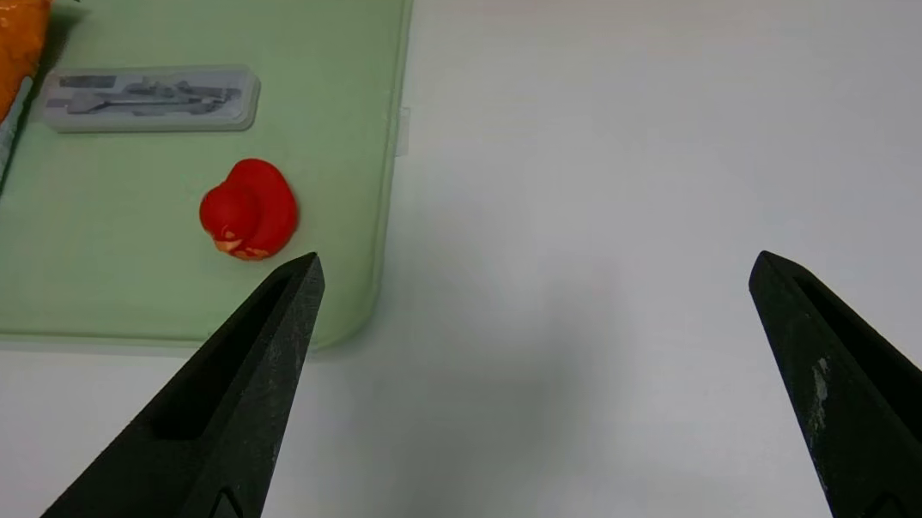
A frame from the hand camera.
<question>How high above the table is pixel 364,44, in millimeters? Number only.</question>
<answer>0</answer>
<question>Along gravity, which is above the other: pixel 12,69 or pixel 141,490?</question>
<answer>pixel 141,490</answer>
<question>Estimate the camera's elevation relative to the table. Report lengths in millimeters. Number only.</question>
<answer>257</answer>
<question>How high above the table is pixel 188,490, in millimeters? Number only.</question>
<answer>193</answer>
